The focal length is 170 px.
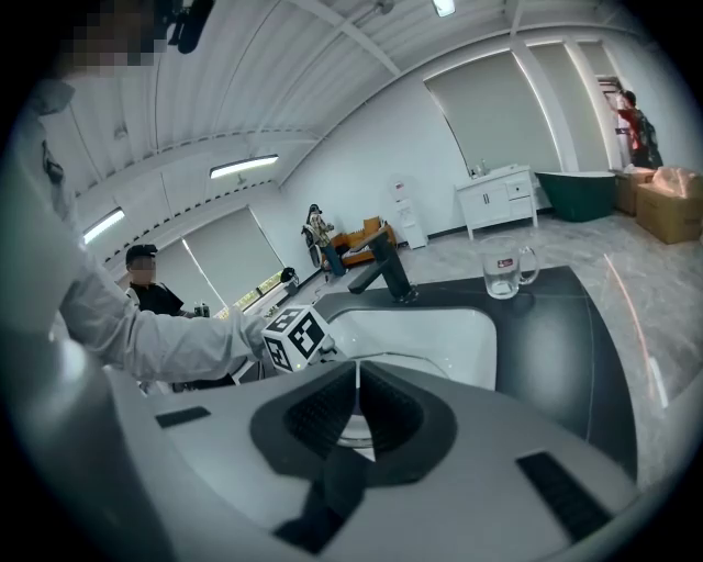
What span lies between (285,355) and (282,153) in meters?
4.016

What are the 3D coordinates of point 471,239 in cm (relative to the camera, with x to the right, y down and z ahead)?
(164.6, -59.3, 212.1)

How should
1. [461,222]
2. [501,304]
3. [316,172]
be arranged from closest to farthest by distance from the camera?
[501,304] → [461,222] → [316,172]

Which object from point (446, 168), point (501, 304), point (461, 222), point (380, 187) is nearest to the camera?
point (501, 304)

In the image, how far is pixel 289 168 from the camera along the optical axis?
339.5 centimetres

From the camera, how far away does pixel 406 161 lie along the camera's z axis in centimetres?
234.6

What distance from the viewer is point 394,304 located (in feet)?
1.383

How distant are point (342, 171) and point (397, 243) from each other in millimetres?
1838

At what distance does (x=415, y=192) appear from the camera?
2.577m

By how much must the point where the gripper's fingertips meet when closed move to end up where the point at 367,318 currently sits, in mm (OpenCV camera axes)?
(31, 58, 364)

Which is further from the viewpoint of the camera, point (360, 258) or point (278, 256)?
point (278, 256)

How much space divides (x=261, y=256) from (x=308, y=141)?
2788 mm

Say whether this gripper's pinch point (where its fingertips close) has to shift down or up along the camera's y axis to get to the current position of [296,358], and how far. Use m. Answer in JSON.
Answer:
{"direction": "down", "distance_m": 0.051}

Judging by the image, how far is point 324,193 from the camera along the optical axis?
3468mm

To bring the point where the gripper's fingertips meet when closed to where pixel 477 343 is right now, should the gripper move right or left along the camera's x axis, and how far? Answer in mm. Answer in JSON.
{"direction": "right", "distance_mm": 228}

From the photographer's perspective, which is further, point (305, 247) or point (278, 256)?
point (305, 247)

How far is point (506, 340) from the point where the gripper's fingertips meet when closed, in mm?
250

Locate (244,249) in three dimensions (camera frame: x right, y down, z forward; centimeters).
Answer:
(-271.5, -72.7, 344.8)

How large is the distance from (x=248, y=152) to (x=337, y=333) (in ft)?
10.422

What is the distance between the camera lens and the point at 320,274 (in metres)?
4.408

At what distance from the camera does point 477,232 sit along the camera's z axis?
2.220 metres

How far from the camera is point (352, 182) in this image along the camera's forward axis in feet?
9.931

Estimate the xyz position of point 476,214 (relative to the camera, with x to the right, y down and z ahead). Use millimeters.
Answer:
(1597, -898, 1904)

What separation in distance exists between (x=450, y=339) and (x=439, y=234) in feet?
9.596

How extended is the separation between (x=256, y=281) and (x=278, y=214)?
1858 mm

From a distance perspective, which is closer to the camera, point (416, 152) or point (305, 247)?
point (416, 152)

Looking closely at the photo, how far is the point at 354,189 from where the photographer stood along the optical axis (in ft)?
10.147
